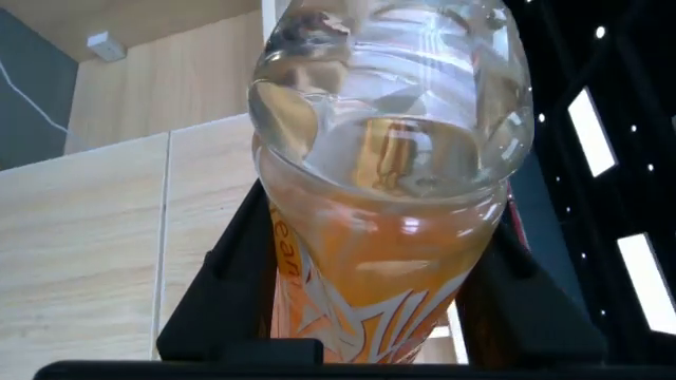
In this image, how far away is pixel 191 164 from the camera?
393 mm

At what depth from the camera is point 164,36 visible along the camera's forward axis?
1.28 m

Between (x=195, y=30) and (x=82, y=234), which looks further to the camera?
(x=195, y=30)

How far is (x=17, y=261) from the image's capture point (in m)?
0.42

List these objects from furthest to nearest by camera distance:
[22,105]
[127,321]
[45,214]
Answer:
[22,105], [45,214], [127,321]

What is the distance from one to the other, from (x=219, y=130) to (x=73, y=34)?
1229 millimetres

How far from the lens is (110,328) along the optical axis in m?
0.36

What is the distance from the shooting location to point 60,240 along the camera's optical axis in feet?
1.36

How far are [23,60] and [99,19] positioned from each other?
0.897 ft

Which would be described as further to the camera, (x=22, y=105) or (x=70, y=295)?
(x=22, y=105)

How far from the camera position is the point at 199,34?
1.27 metres

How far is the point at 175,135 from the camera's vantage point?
1.356ft

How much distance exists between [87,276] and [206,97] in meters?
0.87

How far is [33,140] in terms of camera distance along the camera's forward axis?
3.598 feet

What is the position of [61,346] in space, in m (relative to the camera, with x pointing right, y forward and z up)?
(-0.295, 0.367, -0.171)

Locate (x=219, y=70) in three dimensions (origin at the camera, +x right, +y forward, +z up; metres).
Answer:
(-0.405, 1.171, 0.392)

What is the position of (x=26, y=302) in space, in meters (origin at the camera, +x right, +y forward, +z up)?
(-0.362, 0.399, -0.135)

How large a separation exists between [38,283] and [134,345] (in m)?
0.17

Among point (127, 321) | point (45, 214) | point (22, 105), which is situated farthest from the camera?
point (22, 105)

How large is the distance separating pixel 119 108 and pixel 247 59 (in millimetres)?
512

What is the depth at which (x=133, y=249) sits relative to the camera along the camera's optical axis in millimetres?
379

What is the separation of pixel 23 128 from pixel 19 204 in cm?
86.7

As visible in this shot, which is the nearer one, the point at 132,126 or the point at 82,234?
the point at 82,234
